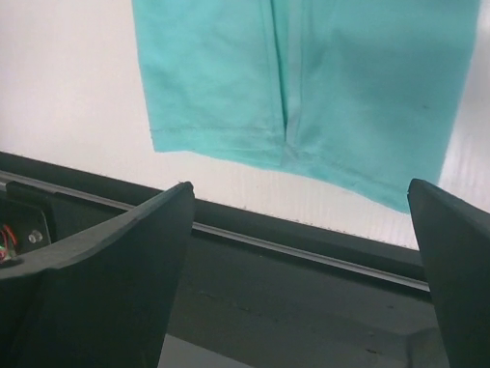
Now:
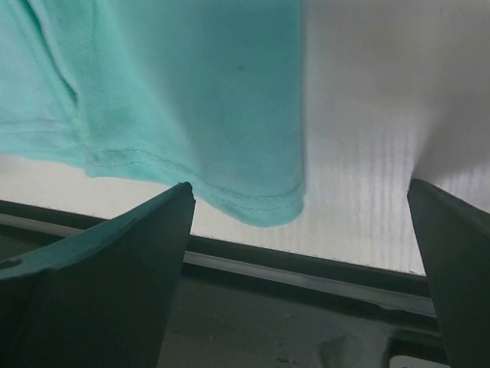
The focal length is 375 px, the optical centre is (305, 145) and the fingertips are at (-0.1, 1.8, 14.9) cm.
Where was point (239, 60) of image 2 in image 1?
[425, 101]
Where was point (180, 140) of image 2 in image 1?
[359, 151]
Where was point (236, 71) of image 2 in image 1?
[421, 109]
